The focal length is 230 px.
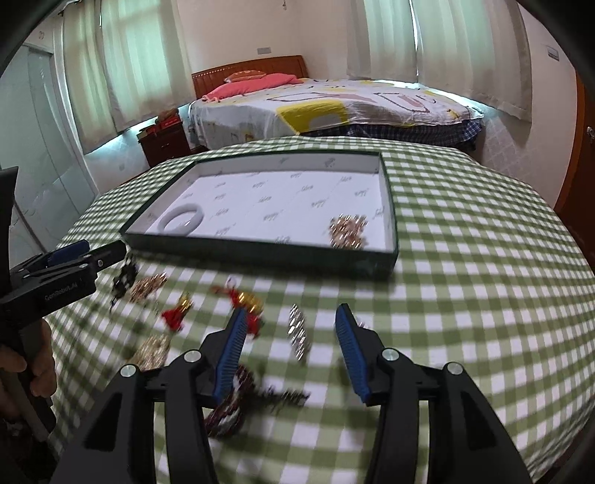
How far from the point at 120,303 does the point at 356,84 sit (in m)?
1.751

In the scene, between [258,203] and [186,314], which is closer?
[186,314]

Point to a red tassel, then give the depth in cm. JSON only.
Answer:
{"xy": [175, 317], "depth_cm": 17.4}

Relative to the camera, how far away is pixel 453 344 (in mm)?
129

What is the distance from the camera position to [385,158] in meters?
0.348

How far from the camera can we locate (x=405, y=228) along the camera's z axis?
0.225 metres

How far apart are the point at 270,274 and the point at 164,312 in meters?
0.101

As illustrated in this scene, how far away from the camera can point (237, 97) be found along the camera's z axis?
4.767 ft

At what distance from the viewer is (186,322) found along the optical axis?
0.586 feet

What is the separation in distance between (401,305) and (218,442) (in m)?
0.169

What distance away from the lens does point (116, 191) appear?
500mm

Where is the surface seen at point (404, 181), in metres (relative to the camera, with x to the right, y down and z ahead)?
(0.169, -0.110, 0.293)

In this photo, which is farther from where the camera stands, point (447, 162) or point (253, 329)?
point (447, 162)

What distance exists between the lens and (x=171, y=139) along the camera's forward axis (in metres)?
1.740

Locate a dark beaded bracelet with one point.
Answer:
(227,406)

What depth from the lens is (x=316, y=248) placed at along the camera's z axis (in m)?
0.171

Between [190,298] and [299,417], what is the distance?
142 millimetres

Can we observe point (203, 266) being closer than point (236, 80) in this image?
Yes

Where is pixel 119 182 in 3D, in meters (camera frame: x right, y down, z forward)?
(-1.938, -0.841, 1.954)
